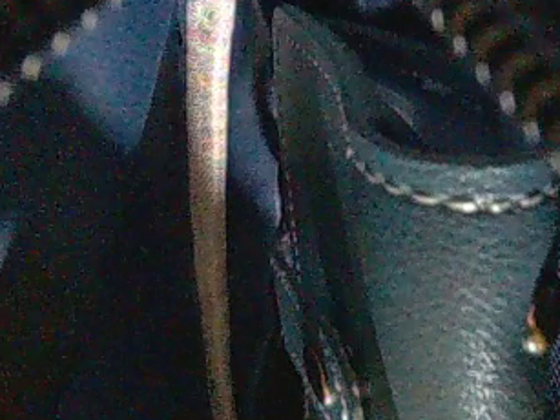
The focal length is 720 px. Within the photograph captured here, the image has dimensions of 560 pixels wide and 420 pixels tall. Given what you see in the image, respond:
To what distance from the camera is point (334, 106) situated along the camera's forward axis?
0.07 meters

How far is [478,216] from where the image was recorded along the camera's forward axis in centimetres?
6.7

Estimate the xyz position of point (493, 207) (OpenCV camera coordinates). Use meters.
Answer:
(0.020, 0.000, 0.066)

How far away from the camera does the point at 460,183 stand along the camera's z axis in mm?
66

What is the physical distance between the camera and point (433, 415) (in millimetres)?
74

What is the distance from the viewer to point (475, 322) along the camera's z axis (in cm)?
6.9

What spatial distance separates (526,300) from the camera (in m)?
0.07

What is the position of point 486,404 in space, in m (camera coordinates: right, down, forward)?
(0.021, 0.020, 0.071)

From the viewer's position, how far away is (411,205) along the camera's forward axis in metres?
0.07

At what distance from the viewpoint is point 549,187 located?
0.07m

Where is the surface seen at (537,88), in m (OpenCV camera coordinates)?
(0.025, -0.012, 0.068)

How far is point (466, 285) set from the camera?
0.07 meters
